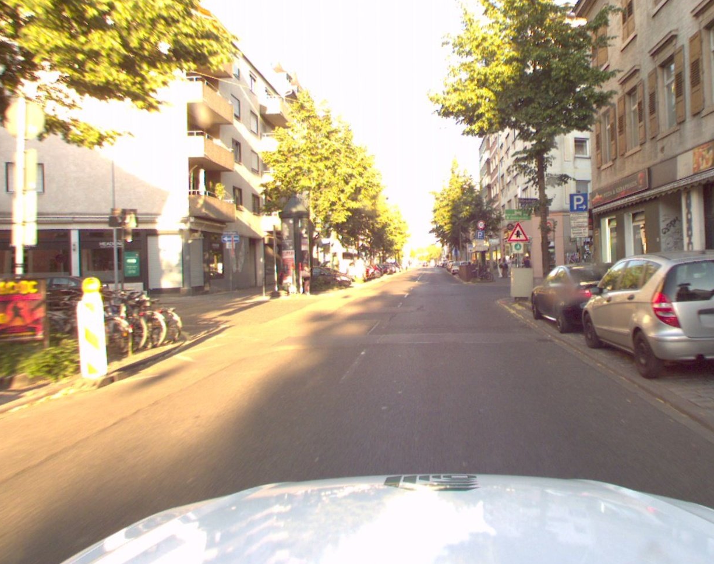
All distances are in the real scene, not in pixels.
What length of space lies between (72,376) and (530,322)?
9980 millimetres

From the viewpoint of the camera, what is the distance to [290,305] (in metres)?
22.3

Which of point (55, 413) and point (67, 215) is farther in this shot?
point (67, 215)

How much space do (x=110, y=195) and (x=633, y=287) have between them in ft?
88.2

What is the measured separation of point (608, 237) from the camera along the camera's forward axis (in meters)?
22.1

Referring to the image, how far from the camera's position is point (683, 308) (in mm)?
6399

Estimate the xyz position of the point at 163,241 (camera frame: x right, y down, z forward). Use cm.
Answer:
(-941, -205, 2935)

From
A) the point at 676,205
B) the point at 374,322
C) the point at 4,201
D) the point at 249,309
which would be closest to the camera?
the point at 374,322

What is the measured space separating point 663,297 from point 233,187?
107 ft

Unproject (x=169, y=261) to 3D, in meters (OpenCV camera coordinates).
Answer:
(-9.25, -1.08, 29.80)

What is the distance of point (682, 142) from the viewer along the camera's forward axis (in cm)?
1461

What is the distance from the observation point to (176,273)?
29865 millimetres

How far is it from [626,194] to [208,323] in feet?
46.9

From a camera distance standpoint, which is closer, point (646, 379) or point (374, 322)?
point (646, 379)

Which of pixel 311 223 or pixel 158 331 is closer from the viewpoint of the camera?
pixel 158 331

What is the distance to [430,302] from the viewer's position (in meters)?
21.2

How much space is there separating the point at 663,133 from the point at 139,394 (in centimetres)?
1546

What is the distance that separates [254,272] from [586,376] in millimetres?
36168

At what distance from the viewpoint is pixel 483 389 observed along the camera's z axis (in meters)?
6.71

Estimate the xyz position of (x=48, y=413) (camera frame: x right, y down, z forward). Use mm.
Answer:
(-3743, 1593, 7562)

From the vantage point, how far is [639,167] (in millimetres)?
17824

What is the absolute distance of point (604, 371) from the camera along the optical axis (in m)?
7.65

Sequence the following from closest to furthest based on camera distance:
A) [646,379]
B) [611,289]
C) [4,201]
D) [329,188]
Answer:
[646,379] → [611,289] → [4,201] → [329,188]
